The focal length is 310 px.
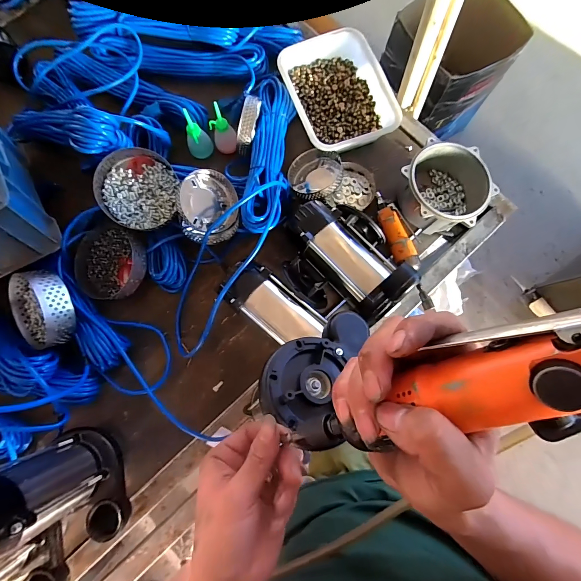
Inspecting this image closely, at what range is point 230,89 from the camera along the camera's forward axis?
740 mm

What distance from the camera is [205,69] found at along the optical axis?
0.687 meters

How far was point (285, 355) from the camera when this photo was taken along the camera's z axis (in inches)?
13.79

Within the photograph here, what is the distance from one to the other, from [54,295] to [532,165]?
80.55 inches

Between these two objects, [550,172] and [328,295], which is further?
[550,172]

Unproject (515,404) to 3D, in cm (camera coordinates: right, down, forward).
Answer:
(9.7, 4.9, 13.5)

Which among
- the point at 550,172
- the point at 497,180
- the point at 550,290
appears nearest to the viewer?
the point at 550,290

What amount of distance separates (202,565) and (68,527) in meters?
0.491

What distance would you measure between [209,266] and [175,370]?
20.8 cm

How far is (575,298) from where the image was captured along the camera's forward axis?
123.6 cm

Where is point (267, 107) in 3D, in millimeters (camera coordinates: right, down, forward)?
(-47, -368, 630)

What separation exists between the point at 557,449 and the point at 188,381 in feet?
5.256

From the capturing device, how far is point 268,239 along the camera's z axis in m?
0.615

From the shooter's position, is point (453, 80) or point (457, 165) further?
point (453, 80)

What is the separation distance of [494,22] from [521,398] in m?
1.641

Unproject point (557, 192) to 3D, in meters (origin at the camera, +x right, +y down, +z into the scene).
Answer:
(1.315, -0.481, 1.539)

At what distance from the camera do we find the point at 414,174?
0.547 metres

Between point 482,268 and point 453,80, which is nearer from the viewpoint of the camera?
point 453,80

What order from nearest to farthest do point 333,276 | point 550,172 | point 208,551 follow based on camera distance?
1. point 208,551
2. point 333,276
3. point 550,172

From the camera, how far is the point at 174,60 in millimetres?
690

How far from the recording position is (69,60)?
2.165 ft

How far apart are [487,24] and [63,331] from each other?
5.664ft

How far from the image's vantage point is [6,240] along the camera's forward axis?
50.0 cm
